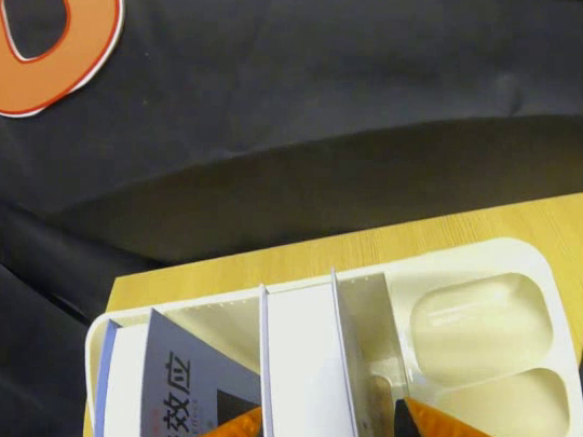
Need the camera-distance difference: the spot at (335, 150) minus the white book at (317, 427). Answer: ~24.9 cm
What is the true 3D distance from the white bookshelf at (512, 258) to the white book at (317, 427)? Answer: ~15.4 cm
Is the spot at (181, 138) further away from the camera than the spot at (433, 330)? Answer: yes
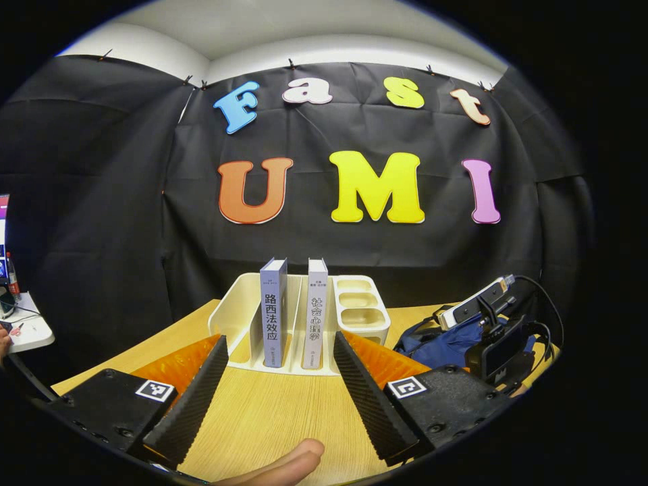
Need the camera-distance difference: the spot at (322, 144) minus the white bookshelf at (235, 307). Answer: ~26.3 cm
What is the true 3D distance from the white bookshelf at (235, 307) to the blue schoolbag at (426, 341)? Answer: ~45.0 cm
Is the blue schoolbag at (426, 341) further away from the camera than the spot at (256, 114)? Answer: no
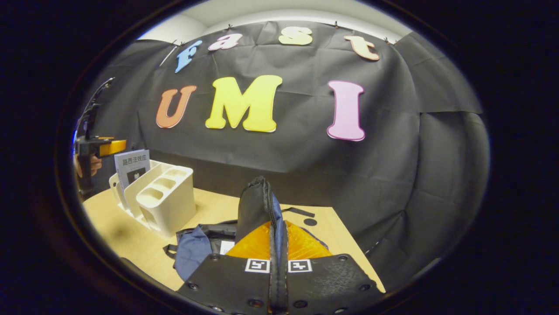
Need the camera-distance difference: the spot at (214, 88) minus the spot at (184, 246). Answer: ~30.0 cm
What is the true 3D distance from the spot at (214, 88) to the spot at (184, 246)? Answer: ~76.6 cm
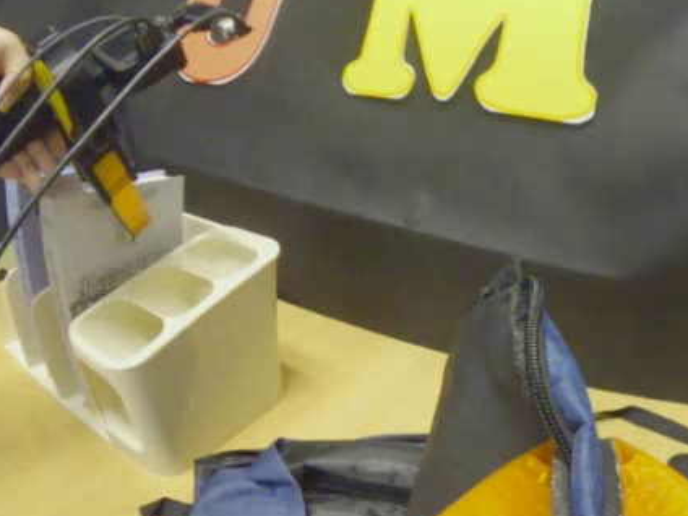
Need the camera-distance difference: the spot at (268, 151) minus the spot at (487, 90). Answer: ~22.8 cm
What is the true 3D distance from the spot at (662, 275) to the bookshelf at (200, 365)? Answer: ~47.5 cm
